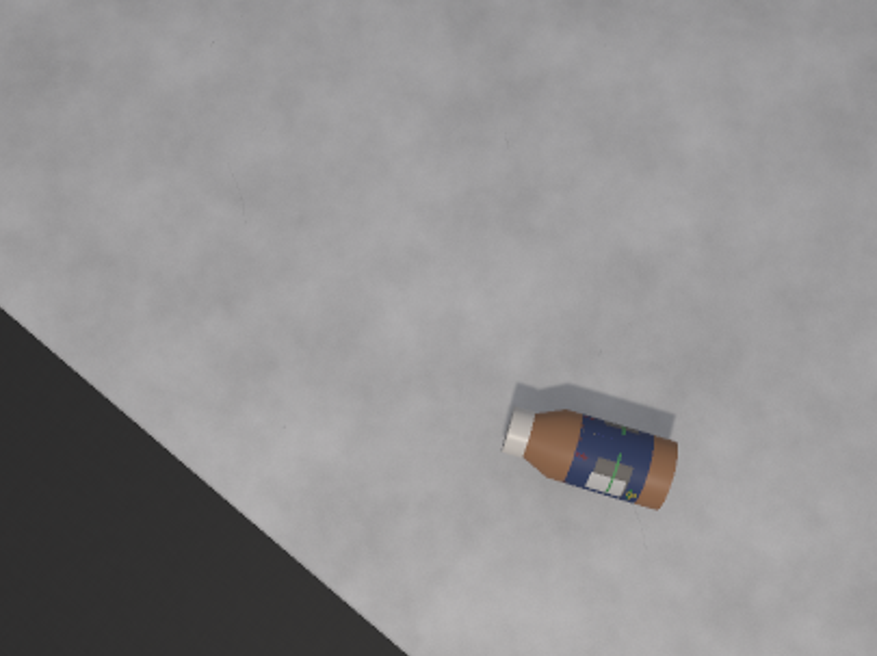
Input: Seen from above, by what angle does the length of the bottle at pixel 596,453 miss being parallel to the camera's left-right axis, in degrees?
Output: 17
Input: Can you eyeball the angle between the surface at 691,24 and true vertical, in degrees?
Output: 90
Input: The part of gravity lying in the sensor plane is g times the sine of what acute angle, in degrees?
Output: 10
